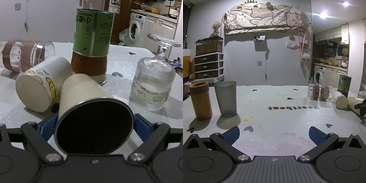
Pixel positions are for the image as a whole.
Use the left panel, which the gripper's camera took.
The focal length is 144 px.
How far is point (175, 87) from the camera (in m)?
0.318
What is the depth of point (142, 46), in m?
2.441
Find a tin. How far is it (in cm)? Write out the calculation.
Location: (91, 46)
Opposite edges: (75, 31), (111, 35)
Apparent size = √((111 − 75)² + (35 − 31)²) = 36 px
Real size ≈ 6.6 cm
Distance from the camera = focal length × real size / apparent size = 144 × 6.6 / 36 = 26.4 cm
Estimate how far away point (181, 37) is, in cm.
145.7
